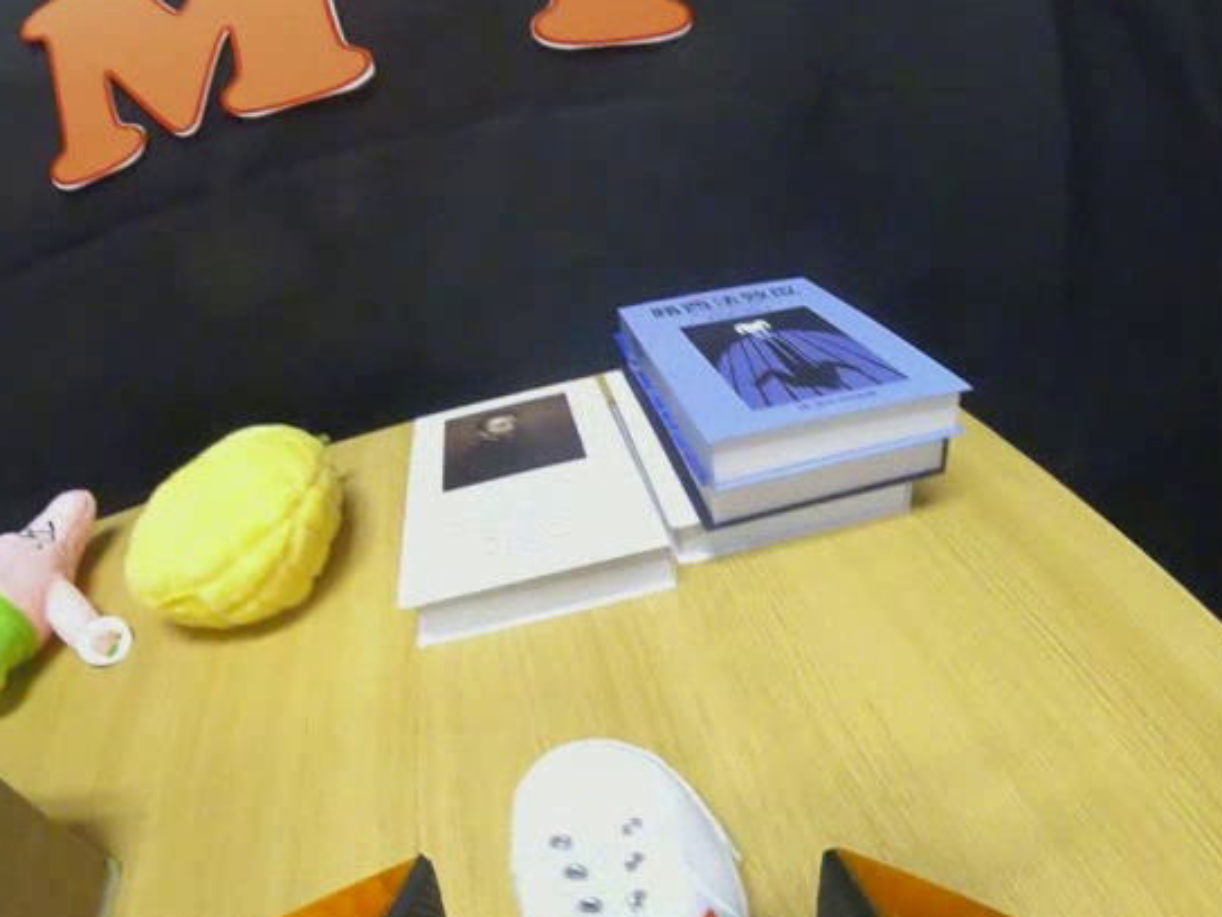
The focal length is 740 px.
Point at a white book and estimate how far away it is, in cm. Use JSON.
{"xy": [531, 545], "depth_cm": 43.6}
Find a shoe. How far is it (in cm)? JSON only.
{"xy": [621, 855], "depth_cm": 25.1}
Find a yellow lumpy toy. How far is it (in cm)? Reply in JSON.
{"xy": [232, 540], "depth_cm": 41.9}
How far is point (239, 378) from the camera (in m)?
0.694
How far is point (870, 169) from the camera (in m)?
0.648
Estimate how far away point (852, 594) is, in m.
0.401
